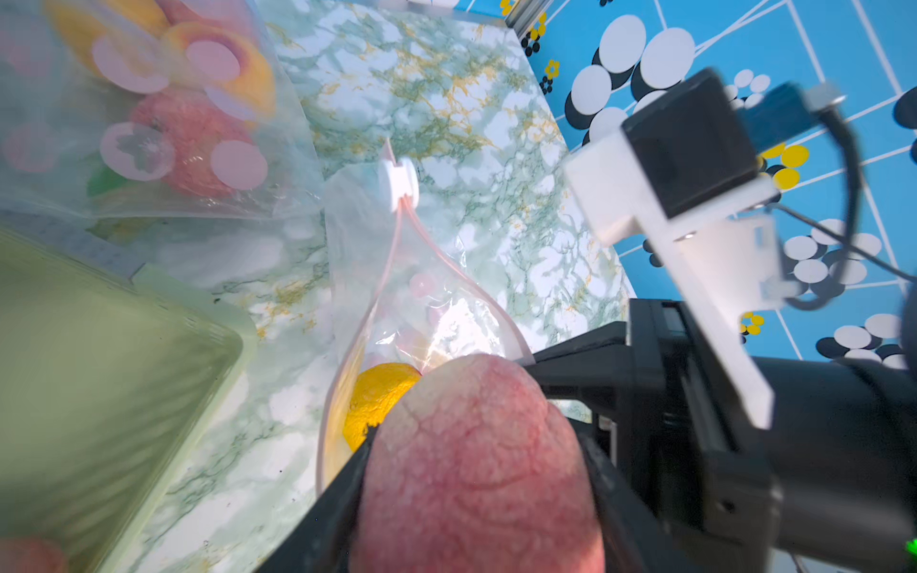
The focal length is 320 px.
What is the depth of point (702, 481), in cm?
8.6
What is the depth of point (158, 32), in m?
0.196
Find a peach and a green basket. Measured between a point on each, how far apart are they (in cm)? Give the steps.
Peach: at (475, 498), depth ≈ 6.9 cm
Green basket: at (125, 355), depth ≈ 21.3 cm
Difference across the image ≈ 23.1 cm
Depth difference = 21.3 - 6.9 = 14.4 cm
Straight-line distance = √(difference across the image² + depth difference²) = √(23.1² + 14.4²) = 27.2 cm
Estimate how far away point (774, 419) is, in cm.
10.0
